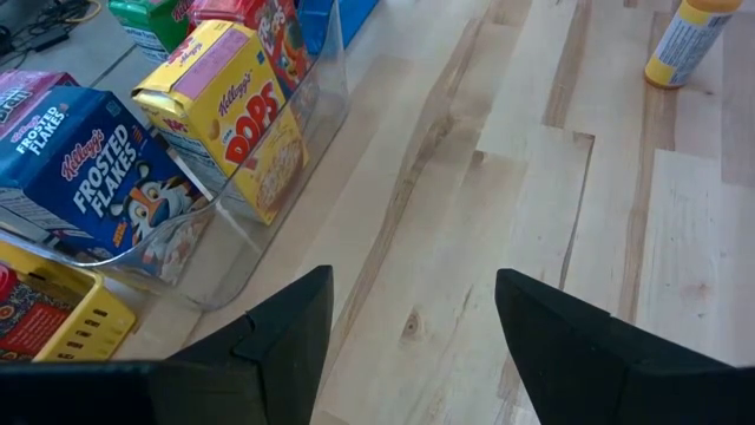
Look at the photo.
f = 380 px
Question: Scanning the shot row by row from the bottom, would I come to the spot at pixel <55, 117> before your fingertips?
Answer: No.

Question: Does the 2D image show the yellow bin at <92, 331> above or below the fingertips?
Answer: The yellow bin at <92, 331> appears below the fingertips in the 2D image.

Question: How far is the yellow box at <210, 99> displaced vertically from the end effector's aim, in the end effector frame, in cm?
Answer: Around 4.4 cm up, I think.

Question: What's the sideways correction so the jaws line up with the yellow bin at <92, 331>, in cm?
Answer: 19.3 cm to the left, more or less.

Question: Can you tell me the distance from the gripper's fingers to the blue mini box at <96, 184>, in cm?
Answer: Around 20.3 cm to the blue mini box at <96, 184>.

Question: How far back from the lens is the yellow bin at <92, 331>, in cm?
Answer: Its depth is about 23.8 cm.

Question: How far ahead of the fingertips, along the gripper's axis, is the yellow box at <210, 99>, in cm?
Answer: 12.3 cm or so.

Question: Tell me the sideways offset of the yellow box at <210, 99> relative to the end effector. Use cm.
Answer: From here, 10.5 cm to the left.

